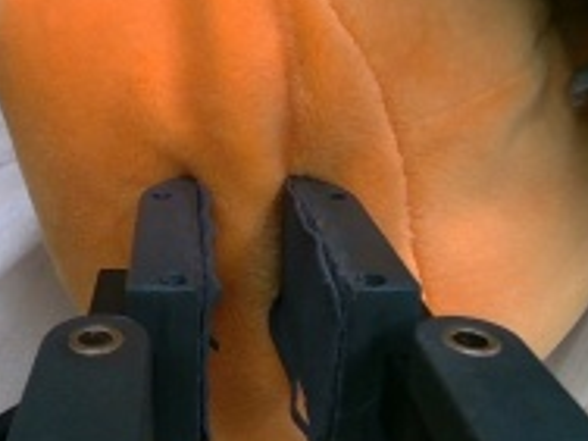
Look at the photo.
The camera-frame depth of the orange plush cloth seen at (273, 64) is 4 in.
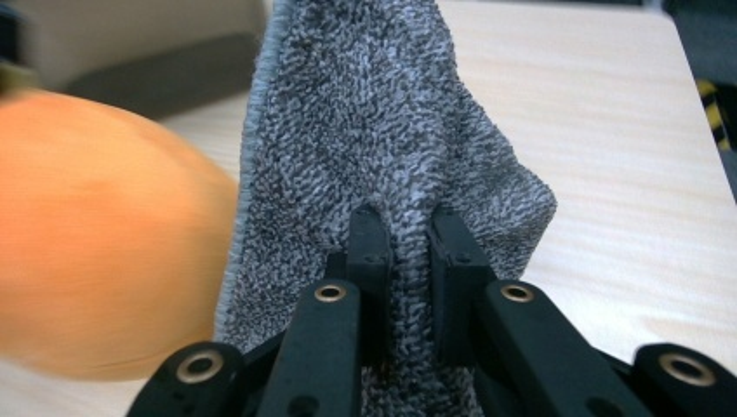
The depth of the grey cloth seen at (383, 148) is 4 in.
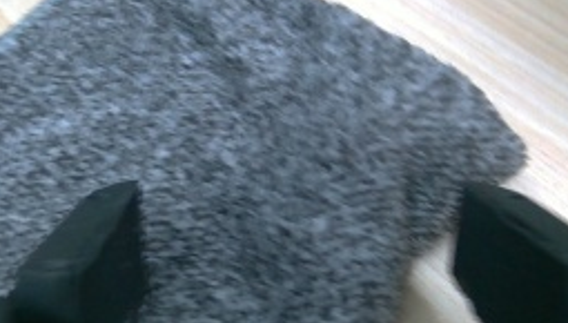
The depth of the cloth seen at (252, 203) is 4 in.
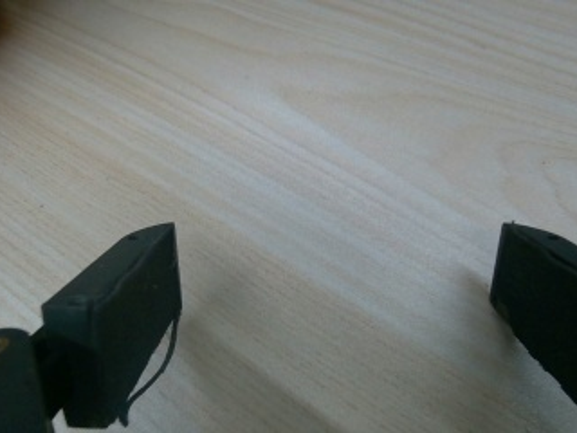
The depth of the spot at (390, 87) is 5 in.
